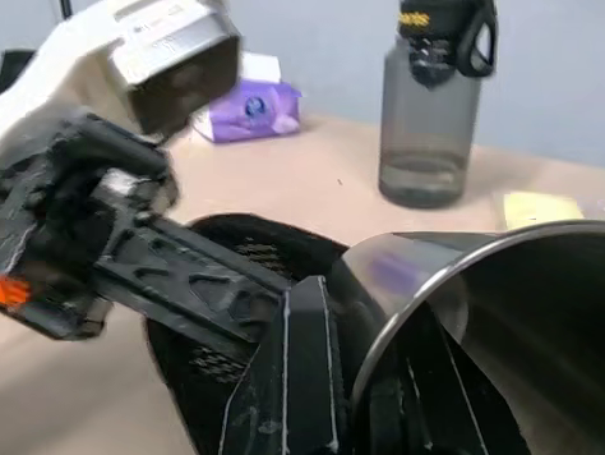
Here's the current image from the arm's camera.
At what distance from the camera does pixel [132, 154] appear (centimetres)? 13.0 cm.
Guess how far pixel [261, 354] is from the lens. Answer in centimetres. 6.9 cm.
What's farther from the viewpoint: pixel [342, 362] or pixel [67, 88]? Pixel [67, 88].
